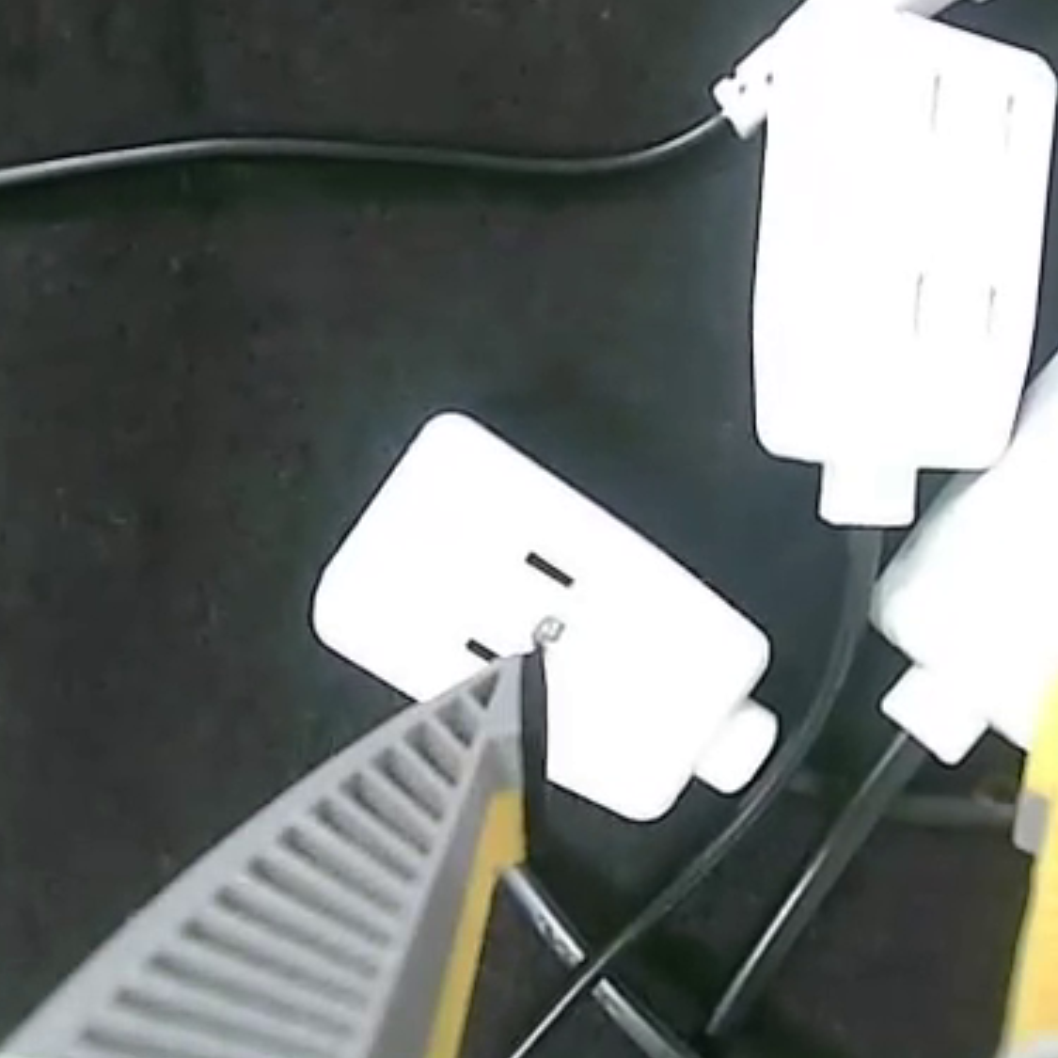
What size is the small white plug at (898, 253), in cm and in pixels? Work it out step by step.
Actual size: about 5.6 cm
Edge pixels: (872, 524), (921, 21)
Apparent size = sqrt((921 - 872)^2 + (524 - 21)^2) = 505 px
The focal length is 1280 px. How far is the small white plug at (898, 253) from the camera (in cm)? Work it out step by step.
Depth = focal length * actual size / apparent size = 1280 * 5.6 / 505 = 14.2 cm
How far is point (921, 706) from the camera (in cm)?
15.1
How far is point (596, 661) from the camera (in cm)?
14.6
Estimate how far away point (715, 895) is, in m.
0.17
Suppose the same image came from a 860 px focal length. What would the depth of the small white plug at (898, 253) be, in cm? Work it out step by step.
Depth = focal length * actual size / apparent size = 860 * 5.6 / 505 = 9.5 cm
